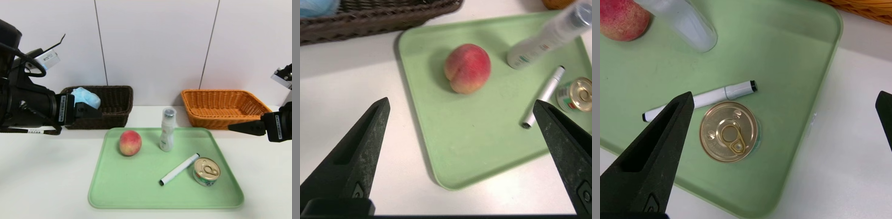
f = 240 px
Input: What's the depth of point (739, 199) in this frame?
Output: around 278 mm
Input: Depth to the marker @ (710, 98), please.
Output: around 294 mm
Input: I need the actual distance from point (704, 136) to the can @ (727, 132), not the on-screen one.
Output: around 27 mm
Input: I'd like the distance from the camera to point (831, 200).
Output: around 252 mm
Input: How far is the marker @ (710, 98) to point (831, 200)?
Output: around 181 mm
